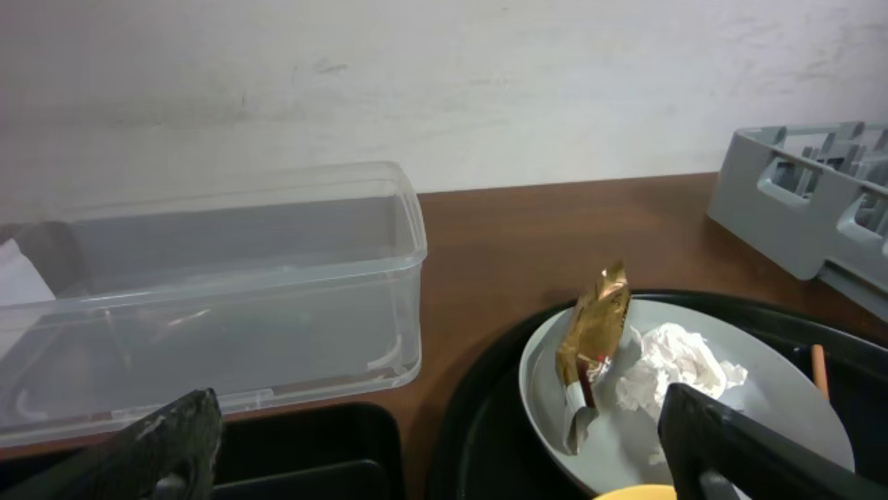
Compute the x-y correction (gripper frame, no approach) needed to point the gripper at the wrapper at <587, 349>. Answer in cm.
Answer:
Right 9.8 cm, down 12.4 cm
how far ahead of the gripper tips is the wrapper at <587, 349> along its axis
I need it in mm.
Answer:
177 mm
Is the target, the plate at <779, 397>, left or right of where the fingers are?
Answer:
Right
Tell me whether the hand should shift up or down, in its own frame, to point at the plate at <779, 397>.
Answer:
Down
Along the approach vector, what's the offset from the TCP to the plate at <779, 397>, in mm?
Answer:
154 mm
